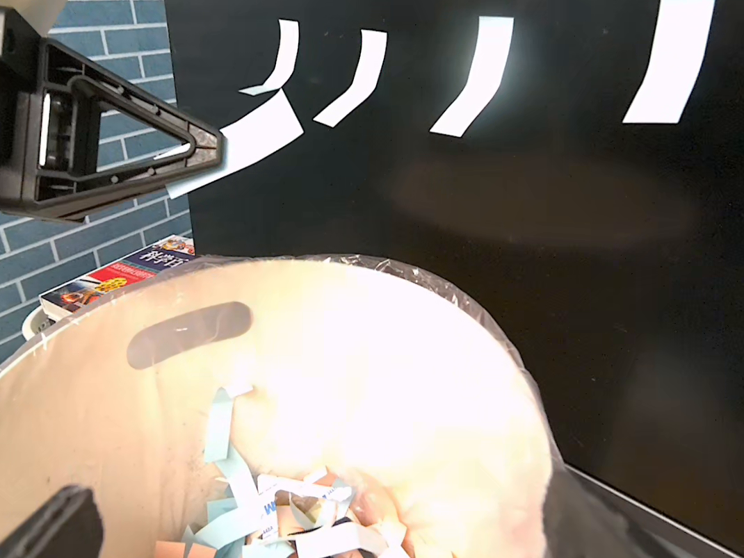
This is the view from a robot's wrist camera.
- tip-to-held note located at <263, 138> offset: Left 2 centimetres, up 3 centimetres, forward 15 centimetres.
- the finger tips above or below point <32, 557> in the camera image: Above.
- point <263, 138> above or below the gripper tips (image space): Above.
